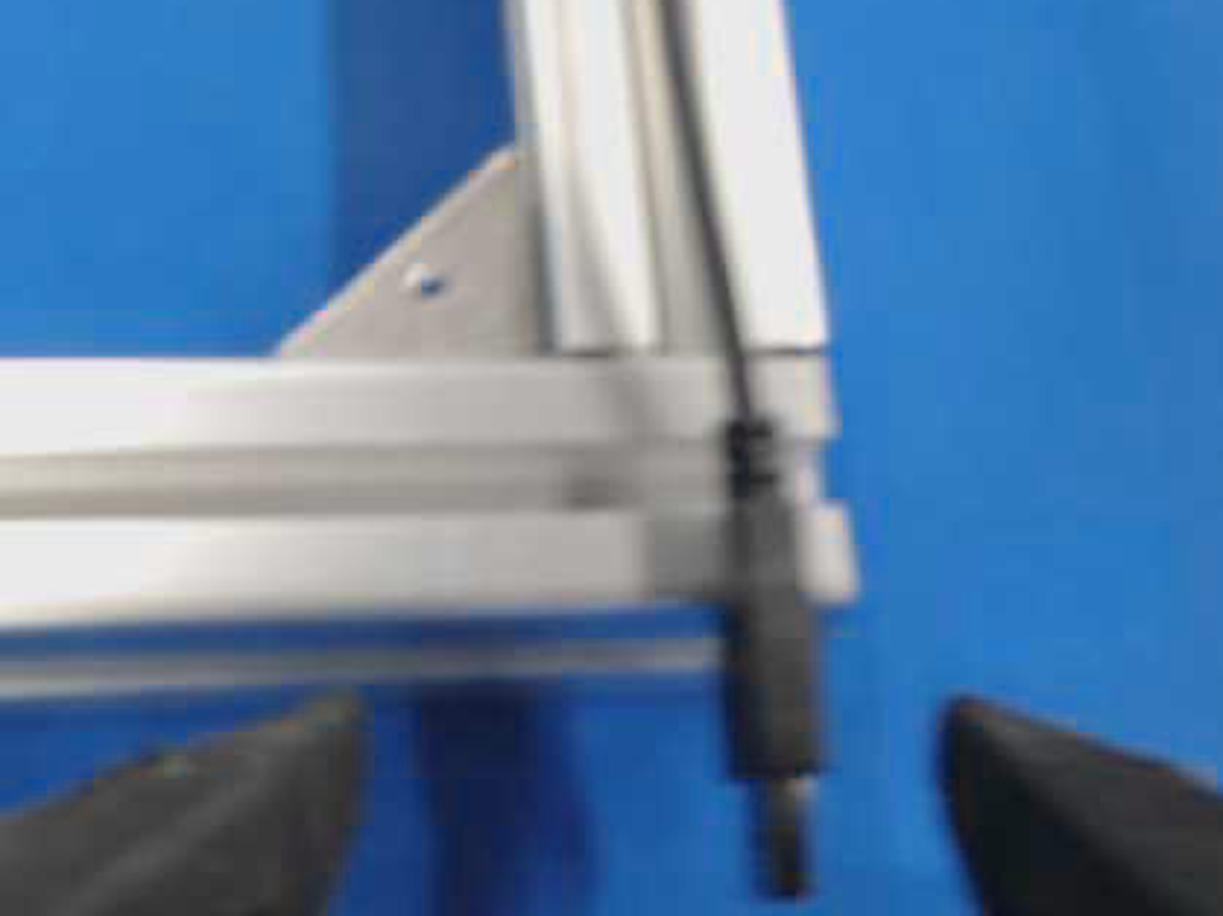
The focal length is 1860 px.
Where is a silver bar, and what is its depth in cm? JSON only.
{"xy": [580, 136], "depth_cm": 20.9}
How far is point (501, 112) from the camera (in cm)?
24.0
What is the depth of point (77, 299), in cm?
22.2
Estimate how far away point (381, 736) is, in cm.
20.7
